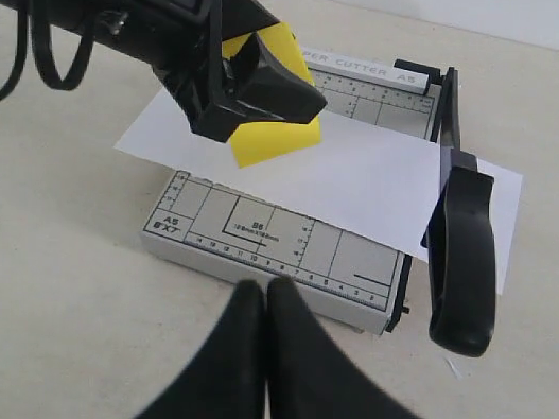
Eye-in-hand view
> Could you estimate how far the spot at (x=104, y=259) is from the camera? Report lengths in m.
0.395 metres
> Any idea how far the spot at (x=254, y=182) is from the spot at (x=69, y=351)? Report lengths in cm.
17.1 centimetres
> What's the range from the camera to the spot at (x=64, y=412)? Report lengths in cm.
33.4 centimetres
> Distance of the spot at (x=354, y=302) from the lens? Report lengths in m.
0.338 metres
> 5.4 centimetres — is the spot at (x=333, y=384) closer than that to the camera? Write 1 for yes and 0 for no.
0
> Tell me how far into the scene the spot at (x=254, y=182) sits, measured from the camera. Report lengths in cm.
39.0 centimetres
